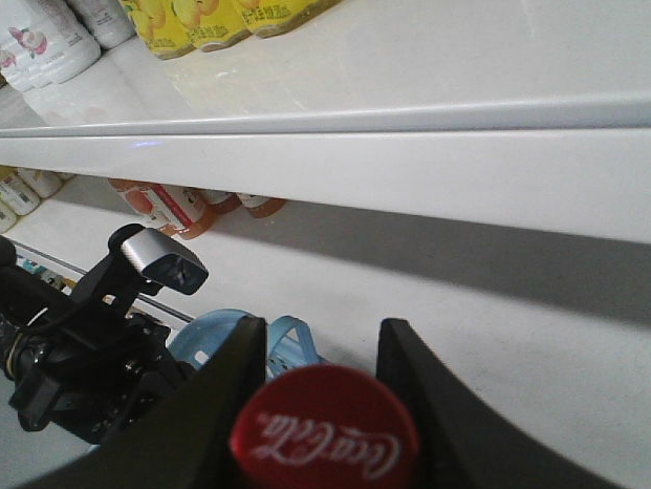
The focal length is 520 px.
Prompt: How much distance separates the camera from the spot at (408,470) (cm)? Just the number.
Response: 7.5

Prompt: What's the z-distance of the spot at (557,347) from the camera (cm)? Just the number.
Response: 41.2

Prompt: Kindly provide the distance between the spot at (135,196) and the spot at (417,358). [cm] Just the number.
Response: 64.9

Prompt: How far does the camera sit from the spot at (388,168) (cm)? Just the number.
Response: 17.4

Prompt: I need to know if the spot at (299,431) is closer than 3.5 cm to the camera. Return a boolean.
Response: False

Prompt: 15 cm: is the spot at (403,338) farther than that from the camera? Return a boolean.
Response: False

